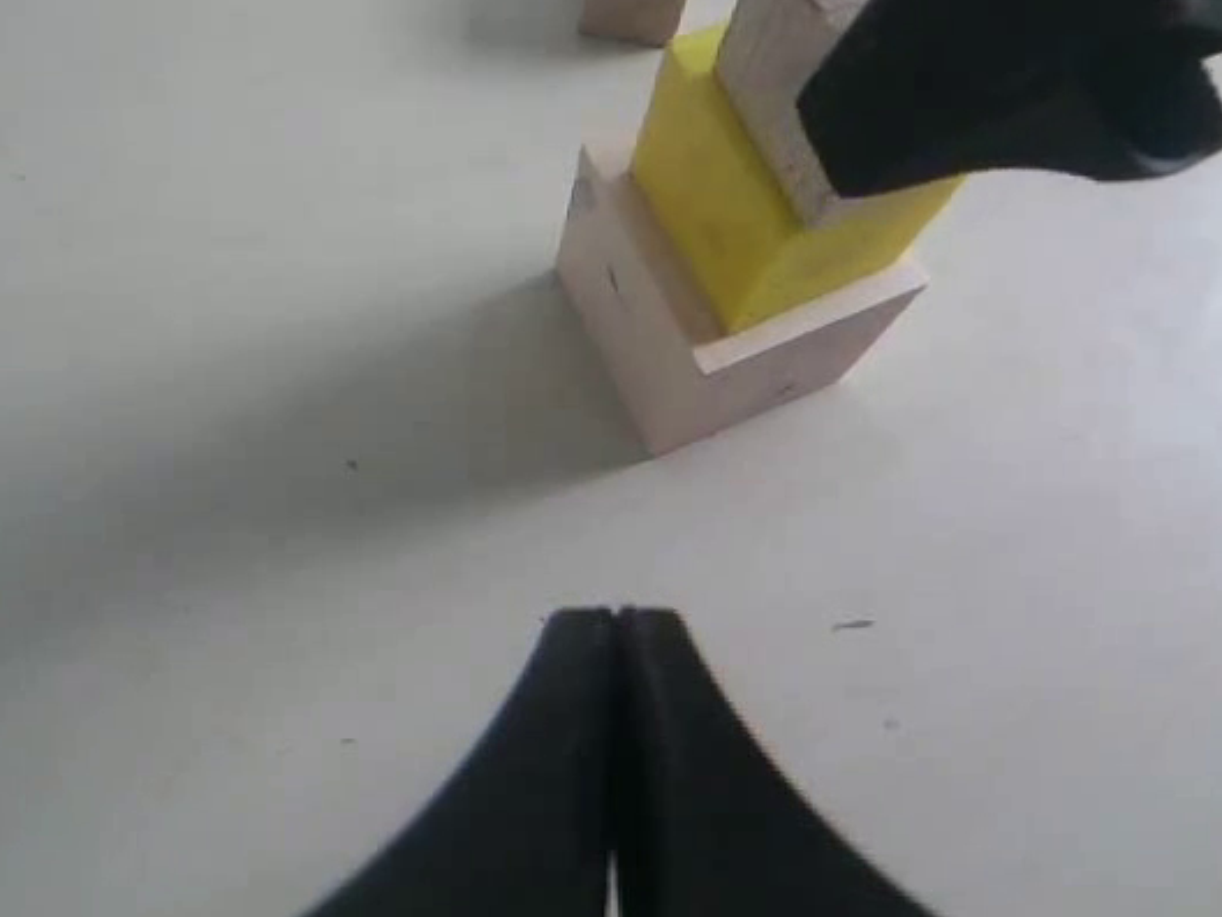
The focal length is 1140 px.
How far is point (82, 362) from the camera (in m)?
0.377
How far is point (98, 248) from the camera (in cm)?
39.3
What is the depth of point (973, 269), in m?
0.446
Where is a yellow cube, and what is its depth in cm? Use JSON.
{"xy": [760, 262], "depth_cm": 29.2}
